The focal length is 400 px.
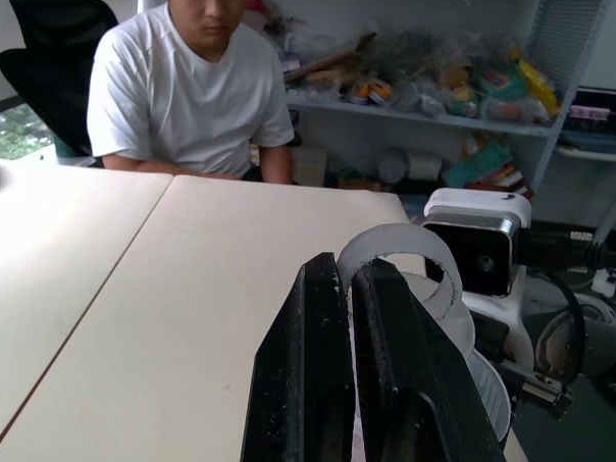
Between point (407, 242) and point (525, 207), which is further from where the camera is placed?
point (525, 207)

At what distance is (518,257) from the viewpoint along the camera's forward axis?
7.41 inches

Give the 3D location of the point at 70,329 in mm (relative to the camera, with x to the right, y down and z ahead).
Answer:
(-217, 91, 361)

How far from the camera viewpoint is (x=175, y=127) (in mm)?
928

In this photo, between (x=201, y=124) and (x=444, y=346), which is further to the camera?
(x=201, y=124)

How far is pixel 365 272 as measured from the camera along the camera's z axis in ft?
0.279

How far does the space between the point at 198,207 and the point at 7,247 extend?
0.775ft

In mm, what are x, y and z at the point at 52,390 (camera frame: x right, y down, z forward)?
(-199, 124, 306)

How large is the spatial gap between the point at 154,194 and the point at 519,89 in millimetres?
1441

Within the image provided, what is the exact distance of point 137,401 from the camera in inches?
11.98

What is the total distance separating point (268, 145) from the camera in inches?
44.29

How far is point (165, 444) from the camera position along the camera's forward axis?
0.904 ft

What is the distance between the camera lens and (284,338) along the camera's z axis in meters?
0.070

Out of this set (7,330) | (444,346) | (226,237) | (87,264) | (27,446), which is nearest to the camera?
(444,346)

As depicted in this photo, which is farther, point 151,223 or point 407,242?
point 151,223

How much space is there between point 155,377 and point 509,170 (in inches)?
57.90

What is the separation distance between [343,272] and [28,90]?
1.267 m

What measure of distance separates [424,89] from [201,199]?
1.175 m

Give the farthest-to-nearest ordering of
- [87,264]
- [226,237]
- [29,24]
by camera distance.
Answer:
1. [29,24]
2. [226,237]
3. [87,264]

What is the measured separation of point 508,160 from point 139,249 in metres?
1.382

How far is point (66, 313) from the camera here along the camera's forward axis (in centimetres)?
37.8

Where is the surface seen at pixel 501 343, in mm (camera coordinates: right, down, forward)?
(92, 53, 191)

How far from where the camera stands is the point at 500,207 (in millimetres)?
181
